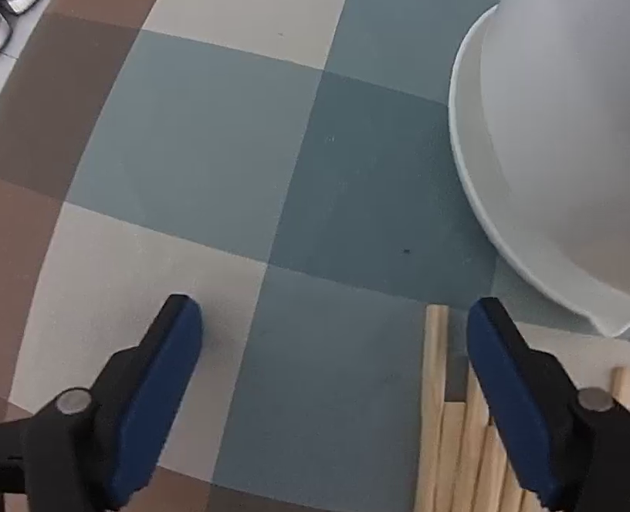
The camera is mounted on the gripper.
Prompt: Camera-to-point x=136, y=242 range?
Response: Point x=136, y=242 appears at a camera distance of 0.127 m.

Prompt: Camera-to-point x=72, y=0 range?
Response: Point x=72, y=0 appears at a camera distance of 0.139 m.

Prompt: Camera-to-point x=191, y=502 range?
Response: Point x=191, y=502 appears at a camera distance of 0.115 m.

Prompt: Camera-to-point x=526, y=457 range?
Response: Point x=526, y=457 appears at a camera distance of 0.074 m.

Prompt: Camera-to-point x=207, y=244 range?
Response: Point x=207, y=244 appears at a camera distance of 0.128 m.

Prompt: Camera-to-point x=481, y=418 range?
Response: Point x=481, y=418 appears at a camera distance of 0.122 m.

